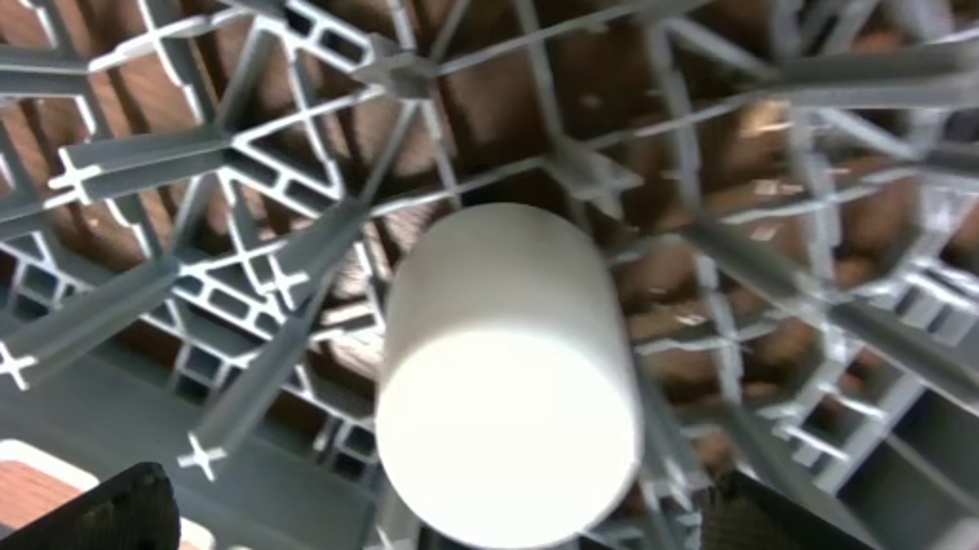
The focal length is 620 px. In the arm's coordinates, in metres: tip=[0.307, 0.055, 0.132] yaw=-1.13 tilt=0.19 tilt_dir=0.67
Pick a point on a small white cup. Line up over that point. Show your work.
Small white cup: at (506, 379)
Spot straight below the gripper: (443, 396)
Error right in the image ≈ 0.013 m
Error up in the image ≈ 0.005 m
Image right, in the arm's axes = (cos(yaw), sin(yaw)) = (cos(-1.13), sin(-1.13)) = (0.427, -0.904)
Image up, in the arm's axes = (-sin(yaw), cos(yaw)) = (0.904, 0.427)
Move = error right * image right + error up * image up = 0.013 * (0.427, -0.904) + 0.005 * (0.904, 0.427) = (0.010, -0.010) m
Goal = tip + move = (0.307, 0.055) + (0.010, -0.010) = (0.317, 0.045) m
Distance to move = sqrt(0.010^2 + (-0.010)^2) = 0.014 m
Lined up before moving (within 0.02 m)? 0.014 < 0.02, so yes
